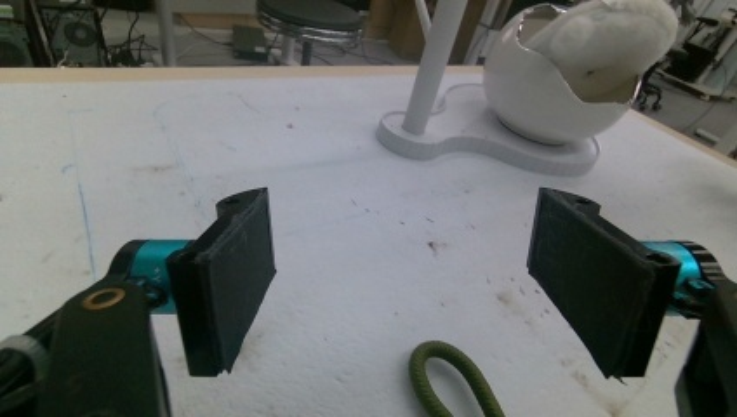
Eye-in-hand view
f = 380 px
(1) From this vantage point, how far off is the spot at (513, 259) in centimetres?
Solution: 24.0 cm
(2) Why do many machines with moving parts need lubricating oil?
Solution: Oil reduces friction and wear between the moving parts.
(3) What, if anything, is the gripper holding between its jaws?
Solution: The gripper is not holding anything.
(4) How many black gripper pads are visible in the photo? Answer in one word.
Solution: Two
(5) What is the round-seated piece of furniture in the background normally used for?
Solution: It is a stool, which is normally used for sitting on.
